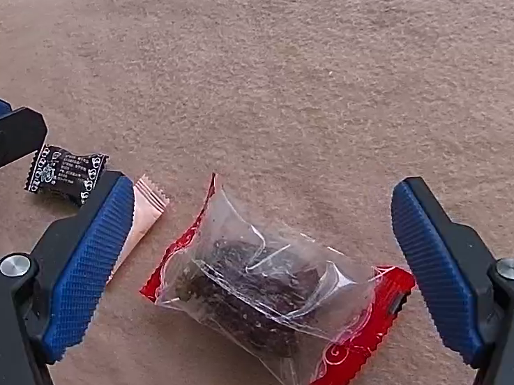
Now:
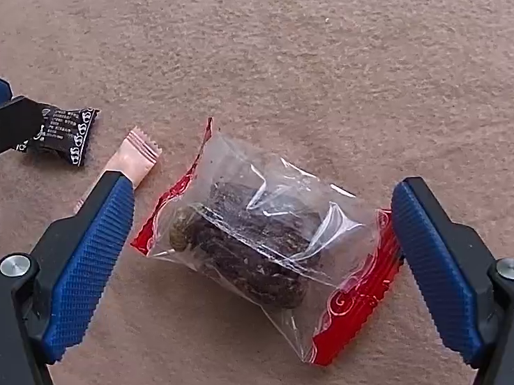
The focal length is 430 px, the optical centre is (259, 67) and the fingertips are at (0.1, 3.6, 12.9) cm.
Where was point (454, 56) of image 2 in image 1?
[455, 112]
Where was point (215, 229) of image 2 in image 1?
[217, 286]
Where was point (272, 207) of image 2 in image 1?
[270, 266]
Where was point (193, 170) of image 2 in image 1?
[198, 224]
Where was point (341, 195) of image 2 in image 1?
[337, 255]
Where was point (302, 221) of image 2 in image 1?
[299, 280]
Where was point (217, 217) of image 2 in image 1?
[219, 275]
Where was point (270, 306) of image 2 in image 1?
[268, 356]
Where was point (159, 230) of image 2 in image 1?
[166, 280]
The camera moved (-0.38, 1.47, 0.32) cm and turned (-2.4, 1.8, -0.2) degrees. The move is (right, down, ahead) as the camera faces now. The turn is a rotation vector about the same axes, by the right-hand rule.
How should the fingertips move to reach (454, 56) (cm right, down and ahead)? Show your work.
Match in image 1: (455, 112)
Lens distortion: too large to triangulate
Depth by eye ≈ 14.6 cm
Right of the camera ≈ 7.1 cm
Down from the camera ≈ -0.4 cm
From the fingertips = (right, down, depth) - fingertips = (7.1, -0.4, 14.6) - (0.1, 3.6, 12.9) = (7.0, -4.0, 1.7) cm
Between the fingers? no
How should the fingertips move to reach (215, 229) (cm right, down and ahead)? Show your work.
Match in image 1: (217, 286)
Lens distortion: too large to triangulate
Depth by eye ≈ 12.2 cm
Right of the camera ≈ -1.3 cm
Down from the camera ≈ 4.9 cm
From the fingertips = (right, down, depth) - fingertips = (-1.3, 4.9, 12.2) - (0.1, 3.6, 12.9) = (-1.4, 1.3, -0.7) cm
Between the fingers? yes
